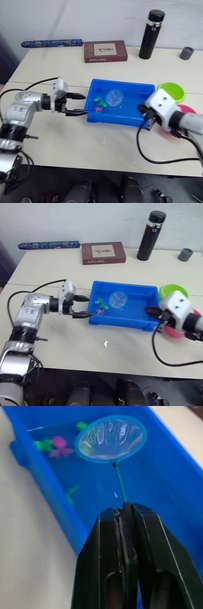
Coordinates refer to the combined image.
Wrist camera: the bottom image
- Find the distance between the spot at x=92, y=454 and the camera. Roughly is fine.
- 0.20 m
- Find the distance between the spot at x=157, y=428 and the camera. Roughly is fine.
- 0.27 m
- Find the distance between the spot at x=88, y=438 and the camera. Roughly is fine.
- 0.20 m
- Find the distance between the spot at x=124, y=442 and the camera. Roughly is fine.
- 0.20 m
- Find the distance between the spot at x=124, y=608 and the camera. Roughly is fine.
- 0.06 m
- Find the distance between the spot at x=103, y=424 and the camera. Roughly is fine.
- 0.20 m
